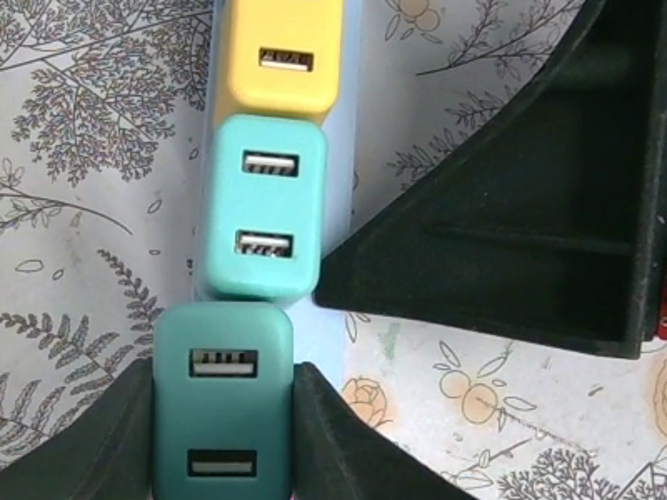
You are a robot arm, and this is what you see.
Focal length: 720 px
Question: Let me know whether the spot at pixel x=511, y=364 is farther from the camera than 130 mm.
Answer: Yes

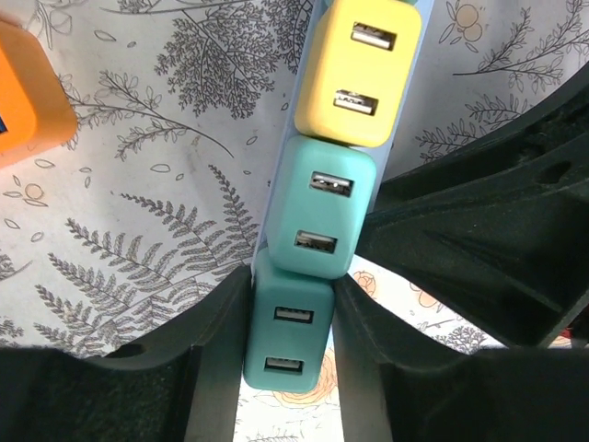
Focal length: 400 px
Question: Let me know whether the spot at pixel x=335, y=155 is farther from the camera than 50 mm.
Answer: Yes

